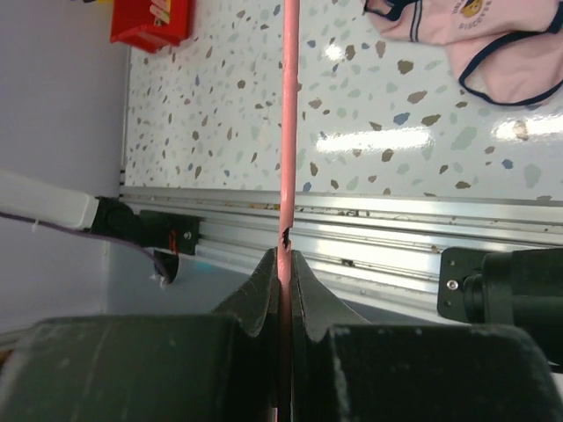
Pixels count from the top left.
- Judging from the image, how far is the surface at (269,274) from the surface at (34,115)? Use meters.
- 0.846 m.
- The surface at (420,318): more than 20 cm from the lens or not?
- Yes.
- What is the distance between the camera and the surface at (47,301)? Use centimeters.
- 77.0 cm.
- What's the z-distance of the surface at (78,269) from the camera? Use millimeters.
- 814 mm.
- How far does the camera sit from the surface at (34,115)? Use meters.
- 0.725 m.
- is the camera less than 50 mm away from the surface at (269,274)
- No.
